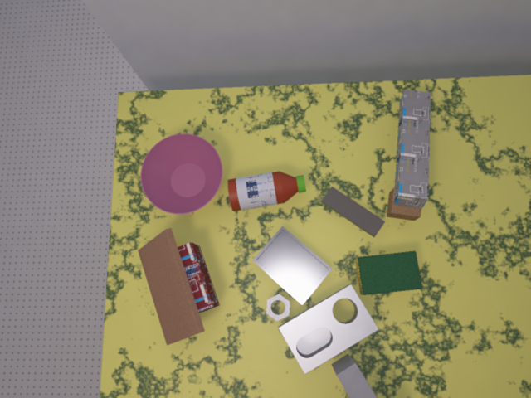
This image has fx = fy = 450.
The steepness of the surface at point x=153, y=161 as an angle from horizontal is 54°.
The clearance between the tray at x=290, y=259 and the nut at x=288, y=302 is 9 millimetres.
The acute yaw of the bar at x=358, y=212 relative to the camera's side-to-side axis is 36°.
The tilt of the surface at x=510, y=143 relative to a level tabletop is 0°.
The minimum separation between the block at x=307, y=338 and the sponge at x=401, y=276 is 9 millimetres.
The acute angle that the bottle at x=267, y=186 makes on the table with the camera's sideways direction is 9°.
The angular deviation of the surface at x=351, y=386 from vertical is 90°.
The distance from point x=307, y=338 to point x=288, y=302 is 70 millimetres.
